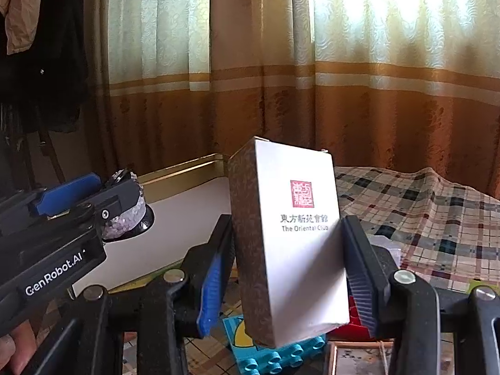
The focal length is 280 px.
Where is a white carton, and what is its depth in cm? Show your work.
Location: (284, 209)
Edges: (235, 245), (340, 234)
Apparent size = √((340 − 235)² + (245 − 234)²) = 106 px
True size ≈ 4.1 cm
Distance from the camera = focal length × true size / apparent size = 280 × 4.1 / 106 = 10.8 cm
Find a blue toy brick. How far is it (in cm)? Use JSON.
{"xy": [254, 360], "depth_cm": 14.0}
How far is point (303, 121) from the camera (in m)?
0.786
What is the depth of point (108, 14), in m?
1.136
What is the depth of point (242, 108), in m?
0.826
